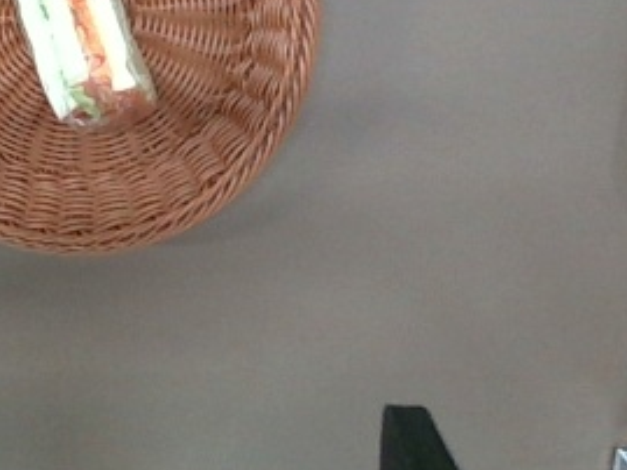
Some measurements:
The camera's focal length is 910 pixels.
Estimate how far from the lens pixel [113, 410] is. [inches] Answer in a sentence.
The z-distance from the camera to pixel [113, 410] is 26.0in.
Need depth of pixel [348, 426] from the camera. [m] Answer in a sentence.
The z-distance from the camera to pixel [348, 426] is 0.690m.
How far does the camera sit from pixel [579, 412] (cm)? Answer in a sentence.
In camera coordinates, pixel [579, 412] has a depth of 71.1cm.
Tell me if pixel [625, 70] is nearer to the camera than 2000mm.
Yep.
